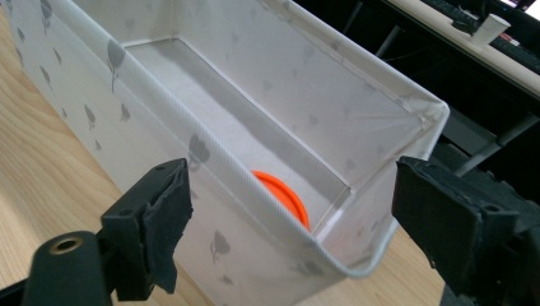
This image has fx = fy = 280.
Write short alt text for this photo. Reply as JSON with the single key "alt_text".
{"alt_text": "A robot gripper over a pale fabric bin with a grey leaf pattern, with a bright orange object inside."}
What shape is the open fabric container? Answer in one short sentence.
It is a long rectangular box with an open top.
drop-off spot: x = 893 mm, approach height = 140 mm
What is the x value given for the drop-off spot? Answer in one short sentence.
The x value for the drop-off spot is 893 mm.
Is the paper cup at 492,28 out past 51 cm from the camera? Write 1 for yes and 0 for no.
1
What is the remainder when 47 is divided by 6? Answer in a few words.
The remainder is 5.
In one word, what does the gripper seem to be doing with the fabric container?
Grasping
